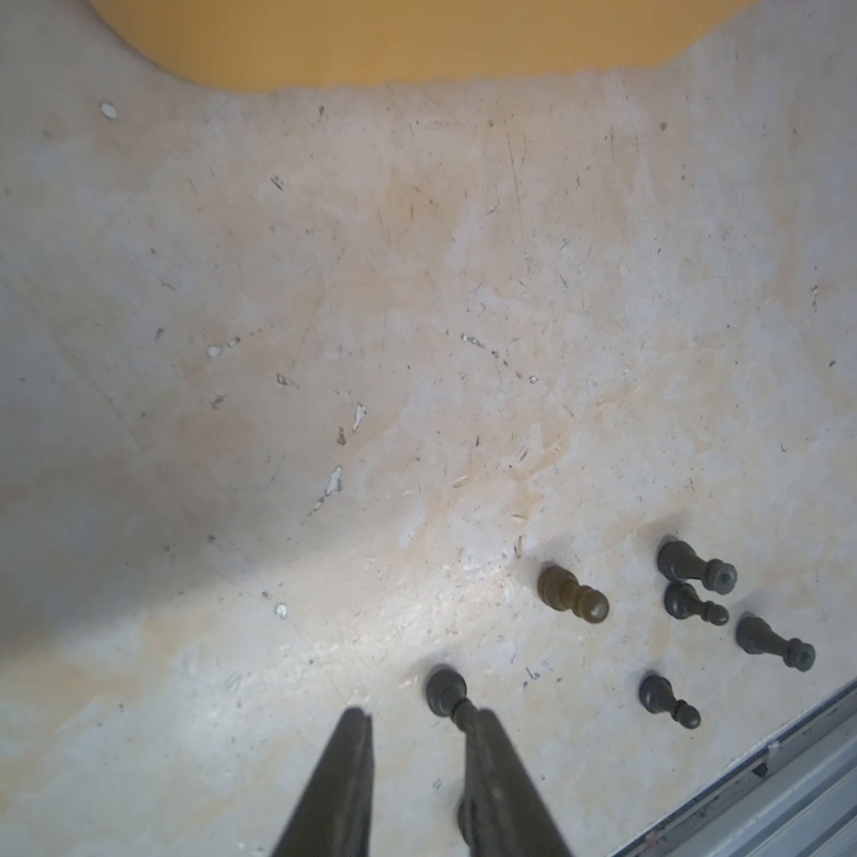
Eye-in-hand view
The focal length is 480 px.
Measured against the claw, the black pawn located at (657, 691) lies right.
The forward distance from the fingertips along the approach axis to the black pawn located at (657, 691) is 3 in.
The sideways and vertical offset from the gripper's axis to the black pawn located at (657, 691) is 4 in to the right and 4 in down.
